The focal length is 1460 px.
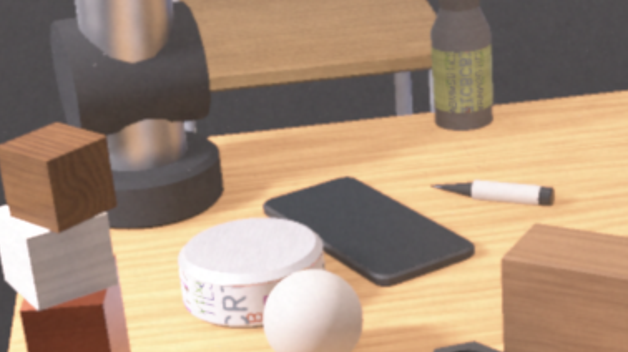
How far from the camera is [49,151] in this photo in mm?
573

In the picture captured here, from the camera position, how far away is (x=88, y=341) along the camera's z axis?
59.3 cm

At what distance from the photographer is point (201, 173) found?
982 mm

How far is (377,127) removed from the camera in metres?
1.122

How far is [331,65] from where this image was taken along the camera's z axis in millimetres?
2112

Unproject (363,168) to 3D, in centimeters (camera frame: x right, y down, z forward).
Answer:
(3.5, -0.5, 104.7)

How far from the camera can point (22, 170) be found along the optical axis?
0.576m

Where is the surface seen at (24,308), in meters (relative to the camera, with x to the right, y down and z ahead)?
(-0.116, 0.053, 0.589)

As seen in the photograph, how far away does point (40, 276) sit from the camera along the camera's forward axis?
0.582 meters

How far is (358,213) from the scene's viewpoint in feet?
3.133

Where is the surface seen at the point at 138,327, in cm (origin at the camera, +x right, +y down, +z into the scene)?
(-10.1, 8.8, 85.0)

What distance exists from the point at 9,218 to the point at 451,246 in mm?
368

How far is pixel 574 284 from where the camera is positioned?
2.392 ft
